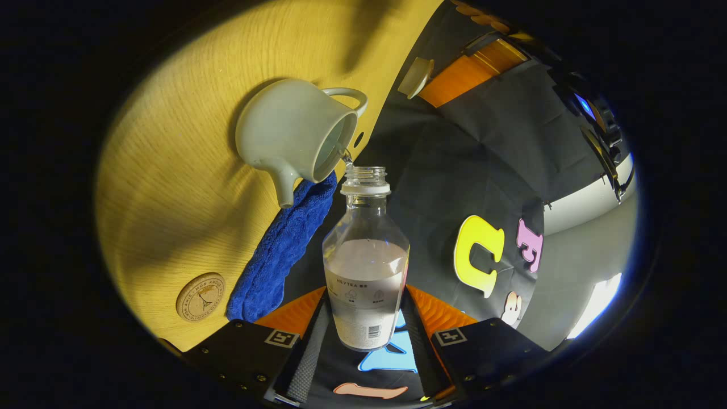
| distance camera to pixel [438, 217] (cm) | 64 |
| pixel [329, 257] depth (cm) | 10 |
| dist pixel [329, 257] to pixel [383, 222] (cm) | 4 |
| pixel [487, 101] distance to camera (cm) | 52 |
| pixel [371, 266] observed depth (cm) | 10 |
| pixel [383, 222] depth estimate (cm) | 11 |
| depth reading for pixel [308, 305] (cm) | 10 |
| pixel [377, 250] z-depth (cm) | 10 |
